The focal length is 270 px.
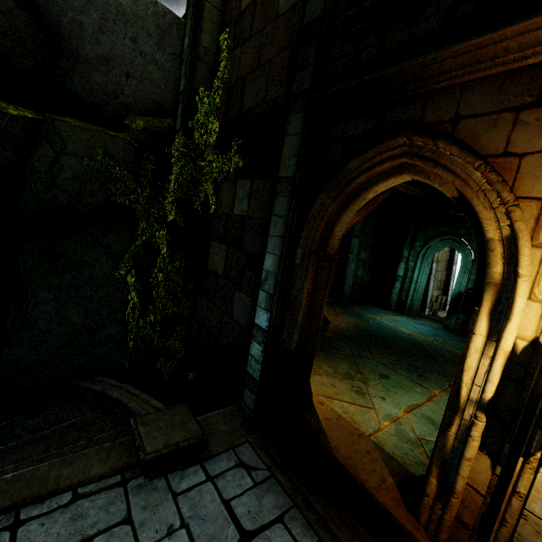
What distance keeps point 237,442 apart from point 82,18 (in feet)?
39.0

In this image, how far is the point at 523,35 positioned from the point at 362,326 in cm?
1002

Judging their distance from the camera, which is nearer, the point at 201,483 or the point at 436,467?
the point at 436,467

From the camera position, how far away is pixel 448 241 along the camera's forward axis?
12.9 m

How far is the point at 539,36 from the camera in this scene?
7.10ft

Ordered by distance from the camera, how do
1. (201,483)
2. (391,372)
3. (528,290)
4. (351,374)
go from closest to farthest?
1. (528,290)
2. (201,483)
3. (351,374)
4. (391,372)

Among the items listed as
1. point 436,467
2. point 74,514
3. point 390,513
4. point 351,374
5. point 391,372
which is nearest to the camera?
point 436,467

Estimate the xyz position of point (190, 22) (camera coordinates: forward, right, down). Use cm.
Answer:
(683, -204, -626)

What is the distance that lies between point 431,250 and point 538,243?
12761 mm

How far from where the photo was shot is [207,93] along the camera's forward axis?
6.41m

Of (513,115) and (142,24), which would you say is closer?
(513,115)

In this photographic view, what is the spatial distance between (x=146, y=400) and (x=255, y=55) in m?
7.42

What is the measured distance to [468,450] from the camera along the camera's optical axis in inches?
97.3

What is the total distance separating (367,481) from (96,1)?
1297 centimetres

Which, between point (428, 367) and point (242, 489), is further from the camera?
point (428, 367)

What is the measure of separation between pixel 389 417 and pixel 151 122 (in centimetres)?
1019

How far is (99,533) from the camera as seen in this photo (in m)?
3.03

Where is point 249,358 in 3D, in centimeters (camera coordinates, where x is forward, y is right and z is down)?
(511, -41, 165)

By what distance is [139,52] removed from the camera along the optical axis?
27.7ft

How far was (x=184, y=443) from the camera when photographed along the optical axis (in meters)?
3.89

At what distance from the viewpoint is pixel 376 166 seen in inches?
132

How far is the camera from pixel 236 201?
20.0ft

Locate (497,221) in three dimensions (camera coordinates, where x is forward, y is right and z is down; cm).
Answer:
(244, 204, -45)
